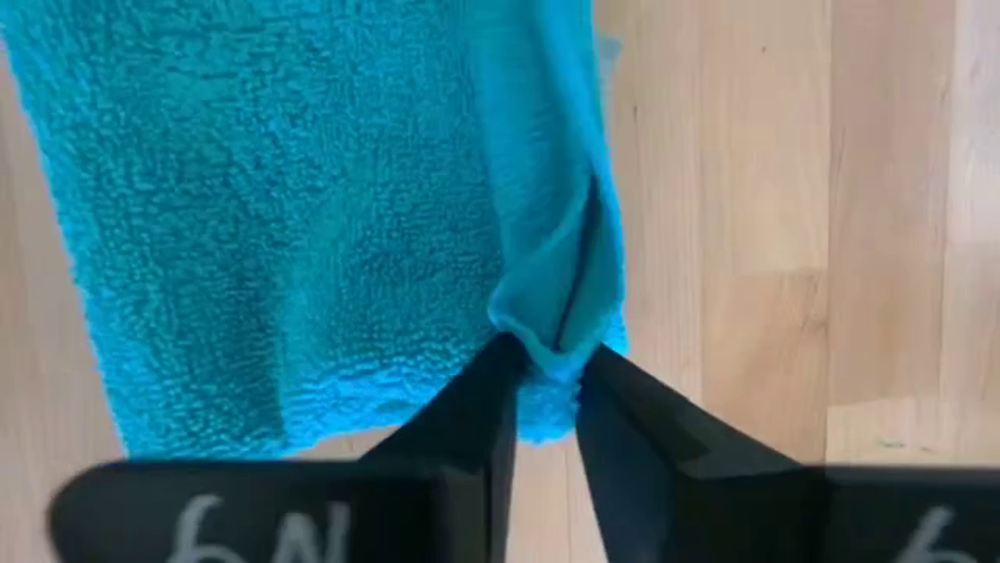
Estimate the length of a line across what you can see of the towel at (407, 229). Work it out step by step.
Physical span ≈ 13.7 cm
Endpoints: (61, 229), (619, 229)
Span in pixels = 619 − 61 = 558 px
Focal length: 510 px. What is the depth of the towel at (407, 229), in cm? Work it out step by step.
Distance = focal length × physical span ÷ span in pixels = 510 × 13.7 ÷ 558 = 12.5 cm
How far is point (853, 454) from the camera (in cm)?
17.8
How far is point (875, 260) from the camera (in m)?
0.17
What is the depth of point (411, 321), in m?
0.14
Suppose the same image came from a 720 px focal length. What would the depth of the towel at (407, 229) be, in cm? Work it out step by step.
Distance = focal length × physical span ÷ span in pixels = 720 × 13.7 ÷ 558 = 17.7 cm
